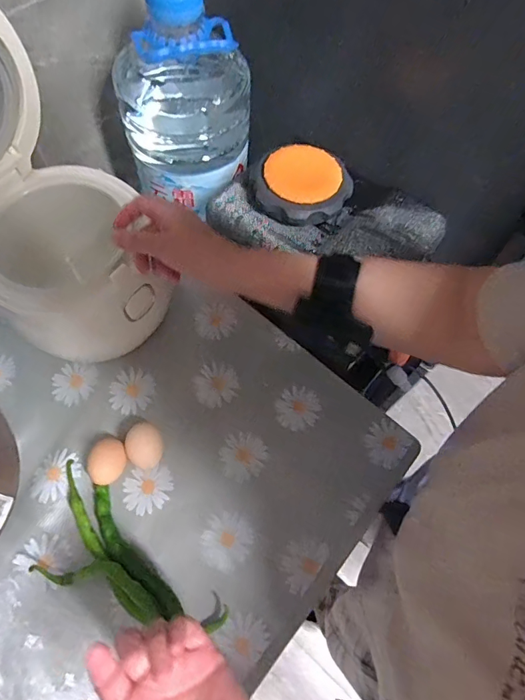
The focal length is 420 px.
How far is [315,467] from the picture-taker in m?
0.519

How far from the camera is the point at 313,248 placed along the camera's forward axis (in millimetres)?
484

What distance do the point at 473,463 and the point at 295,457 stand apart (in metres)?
0.245

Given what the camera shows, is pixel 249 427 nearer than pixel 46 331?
No

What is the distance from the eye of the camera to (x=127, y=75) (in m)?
0.466

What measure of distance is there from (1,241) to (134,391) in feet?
0.823

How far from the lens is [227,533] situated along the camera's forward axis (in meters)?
0.486

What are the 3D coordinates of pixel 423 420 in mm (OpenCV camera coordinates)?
(509, 221, 1363)

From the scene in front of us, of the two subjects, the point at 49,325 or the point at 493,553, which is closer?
the point at 493,553

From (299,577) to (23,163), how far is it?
0.561 meters

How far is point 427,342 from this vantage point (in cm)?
35.9

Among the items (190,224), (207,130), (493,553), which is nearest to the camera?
(493,553)

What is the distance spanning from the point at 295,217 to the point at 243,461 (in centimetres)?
29.5

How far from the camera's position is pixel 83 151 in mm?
583

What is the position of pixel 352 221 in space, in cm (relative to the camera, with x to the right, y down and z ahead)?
(10.5, -15.2, 49.6)

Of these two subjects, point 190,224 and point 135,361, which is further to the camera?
point 135,361

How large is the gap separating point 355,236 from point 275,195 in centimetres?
10.4

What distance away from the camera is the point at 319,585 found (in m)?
0.466

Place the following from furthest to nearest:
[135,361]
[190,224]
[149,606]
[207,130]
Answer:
[135,361] > [207,130] > [149,606] > [190,224]

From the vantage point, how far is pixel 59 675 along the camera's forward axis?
0.365 meters

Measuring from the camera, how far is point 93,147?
59.4cm

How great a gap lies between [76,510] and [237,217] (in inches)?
15.02

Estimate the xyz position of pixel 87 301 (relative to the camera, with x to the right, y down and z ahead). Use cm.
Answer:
(-18.6, -5.2, 44.5)
